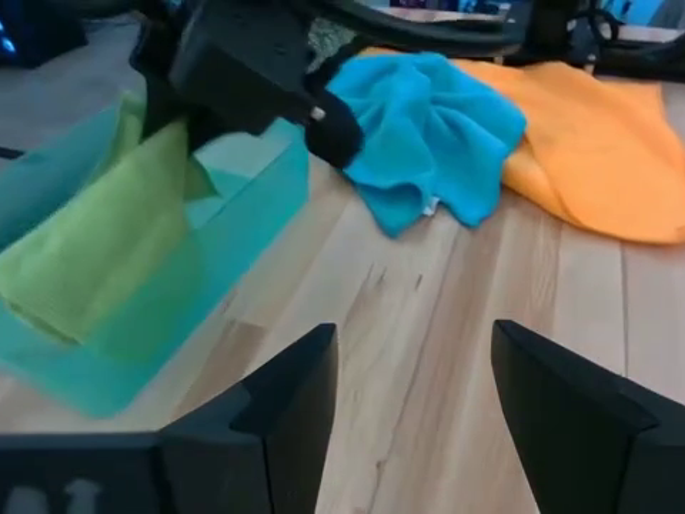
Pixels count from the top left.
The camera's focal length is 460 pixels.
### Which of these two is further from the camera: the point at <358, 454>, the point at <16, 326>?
The point at <16, 326> is deeper.

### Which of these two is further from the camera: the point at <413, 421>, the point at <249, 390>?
The point at <413, 421> is deeper.

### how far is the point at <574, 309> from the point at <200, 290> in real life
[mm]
The distance is about 248 millimeters.

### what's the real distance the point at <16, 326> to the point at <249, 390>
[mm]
approx 325 millimeters

